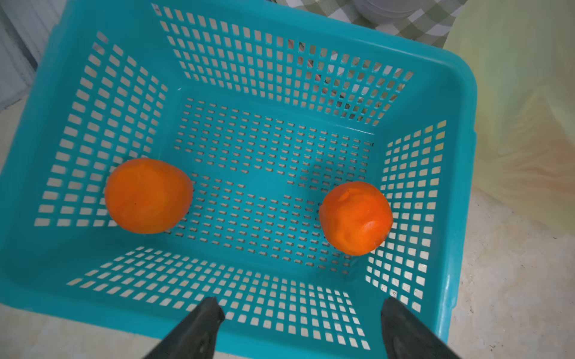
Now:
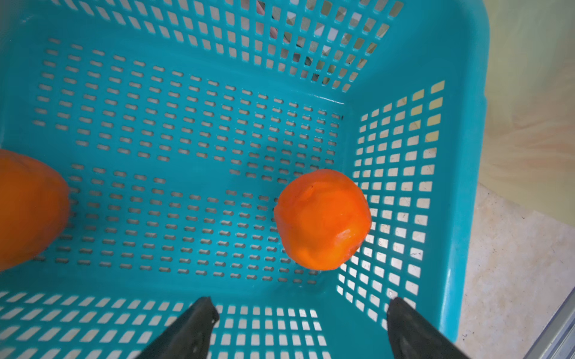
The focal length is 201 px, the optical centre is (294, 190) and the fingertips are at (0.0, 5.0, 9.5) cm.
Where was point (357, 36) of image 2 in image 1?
[382, 90]
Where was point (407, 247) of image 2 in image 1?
[419, 239]
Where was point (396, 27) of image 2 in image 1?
[410, 85]
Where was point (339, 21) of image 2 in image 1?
[370, 83]
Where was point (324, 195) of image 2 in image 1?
[357, 197]
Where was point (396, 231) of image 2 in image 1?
[412, 227]
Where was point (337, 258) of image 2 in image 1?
[366, 243]
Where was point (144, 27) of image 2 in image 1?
[243, 90]
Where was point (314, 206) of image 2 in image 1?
[349, 204]
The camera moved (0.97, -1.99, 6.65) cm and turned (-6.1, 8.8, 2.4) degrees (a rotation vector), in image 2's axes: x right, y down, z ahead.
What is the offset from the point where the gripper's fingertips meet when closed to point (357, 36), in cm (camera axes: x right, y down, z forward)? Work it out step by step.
Same point in image 1: (382, 90)
Lens distortion: small
Without the rotation = (382, 90) rotated by (6.1, -8.8, -2.4) degrees = (347, 65)
Parallax in y = 65 − 36 = 29 px
Pixels from centre = 65 − 190 = -125 px
Depth = (focal length × move down − pixels from centre × move ahead) ÷ parallax = (201 × (-1.99) − (-125) × 6.65) ÷ 29 = (-399.99 − (-831.25)) ÷ 29 = 431.26 ÷ 29 = 14.9 cm
Right of the camera ≈ 4.6 cm
Down from the camera ≈ -10.7 cm
From the fingertips = (right, down, depth) − fingertips = (4.6, -10.7, 14.9) − (0.0, 5.0, 9.5) = (4.6, -15.7, 5.4) cm
If I closed now, would that point be between the fingertips? no
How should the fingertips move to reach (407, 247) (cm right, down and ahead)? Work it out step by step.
Same point in image 1: (419, 239)
Lens distortion: small
Without the rotation = (419, 239) rotated by (6.1, -8.8, -2.4) degrees = (379, 210)
Parallax in y = 210 − 247 = -37 px
Pixels from centre = 210 − 190 = 20 px
Depth = (focal length × move down − pixels from centre × move ahead) ÷ parallax = (201 × (-1.99) − 20 × 6.65) ÷ (-37) = (-399.99 − 133) ÷ (-37) = -532.99 ÷ (-37) = 14.4 cm
Right of the camera ≈ 8.1 cm
Down from the camera ≈ 3.8 cm
From the fingertips = (right, down, depth) − fingertips = (8.1, 3.8, 14.4) − (0.0, 5.0, 9.5) = (8.1, -1.2, 4.9) cm
If I closed now, would that point be between the fingertips? no
